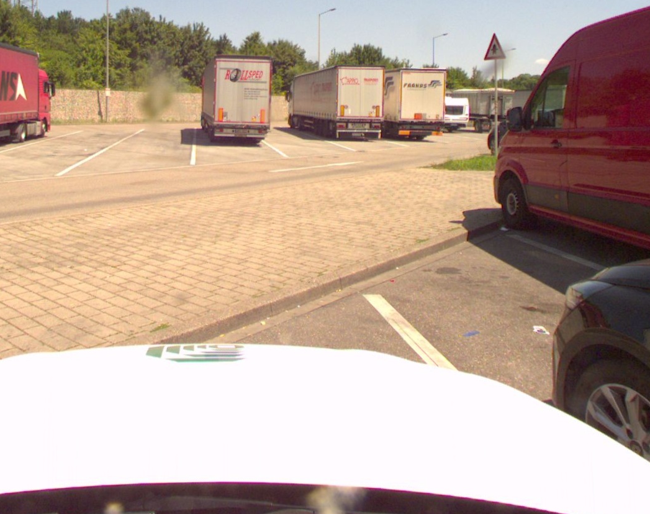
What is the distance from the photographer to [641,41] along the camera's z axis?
6.13 metres

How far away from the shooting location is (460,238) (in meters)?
7.97

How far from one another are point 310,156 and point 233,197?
42.0ft

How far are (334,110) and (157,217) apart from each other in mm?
25500

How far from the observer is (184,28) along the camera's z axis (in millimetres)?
57189

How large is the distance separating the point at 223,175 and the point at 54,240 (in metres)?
8.73

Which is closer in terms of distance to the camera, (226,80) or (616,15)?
(616,15)

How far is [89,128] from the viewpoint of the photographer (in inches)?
1461

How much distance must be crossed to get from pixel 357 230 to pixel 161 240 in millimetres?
2473

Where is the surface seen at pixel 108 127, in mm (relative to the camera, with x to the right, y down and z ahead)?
(-14694, -8222, 38397)

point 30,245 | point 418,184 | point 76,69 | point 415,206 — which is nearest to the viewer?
point 30,245

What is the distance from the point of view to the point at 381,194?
10.9 metres

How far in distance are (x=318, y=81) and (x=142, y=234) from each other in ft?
102

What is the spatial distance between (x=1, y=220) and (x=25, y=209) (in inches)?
34.5

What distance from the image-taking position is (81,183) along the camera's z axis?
12.7 metres

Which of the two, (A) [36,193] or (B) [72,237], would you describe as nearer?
(B) [72,237]

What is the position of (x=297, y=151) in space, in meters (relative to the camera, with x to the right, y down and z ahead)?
(-1.20, -4.21, 25.02)

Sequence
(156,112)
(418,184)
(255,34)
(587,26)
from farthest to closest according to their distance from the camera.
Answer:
(255,34) → (156,112) → (418,184) → (587,26)

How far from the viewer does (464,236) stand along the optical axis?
8.11 metres

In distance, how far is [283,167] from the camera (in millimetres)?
17413

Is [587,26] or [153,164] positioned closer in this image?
[587,26]

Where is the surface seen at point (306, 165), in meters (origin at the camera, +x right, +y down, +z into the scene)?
(-0.62, -2.62, 18.16)

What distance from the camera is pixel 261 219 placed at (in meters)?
8.14
